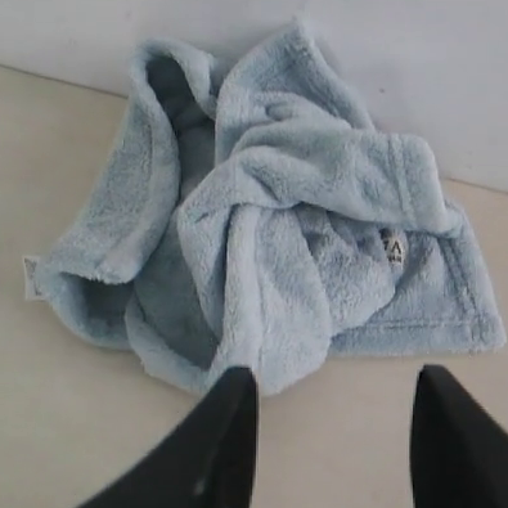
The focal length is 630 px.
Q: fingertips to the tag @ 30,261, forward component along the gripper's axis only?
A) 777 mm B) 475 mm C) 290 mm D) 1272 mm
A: C
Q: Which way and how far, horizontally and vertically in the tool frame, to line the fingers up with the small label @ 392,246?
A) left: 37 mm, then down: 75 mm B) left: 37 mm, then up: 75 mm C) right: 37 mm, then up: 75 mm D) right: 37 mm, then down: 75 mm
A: D
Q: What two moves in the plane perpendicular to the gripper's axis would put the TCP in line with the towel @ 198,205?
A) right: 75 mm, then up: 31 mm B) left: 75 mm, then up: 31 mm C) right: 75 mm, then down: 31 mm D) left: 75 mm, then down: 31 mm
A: D
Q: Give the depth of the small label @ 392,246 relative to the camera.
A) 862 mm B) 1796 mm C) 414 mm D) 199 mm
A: C
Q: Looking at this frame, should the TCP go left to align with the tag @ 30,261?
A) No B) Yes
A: B
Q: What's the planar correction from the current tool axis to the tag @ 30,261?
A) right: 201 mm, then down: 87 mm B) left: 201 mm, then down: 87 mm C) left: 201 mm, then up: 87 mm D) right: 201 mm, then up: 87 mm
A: B
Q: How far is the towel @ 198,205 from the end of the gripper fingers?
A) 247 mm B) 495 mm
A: A
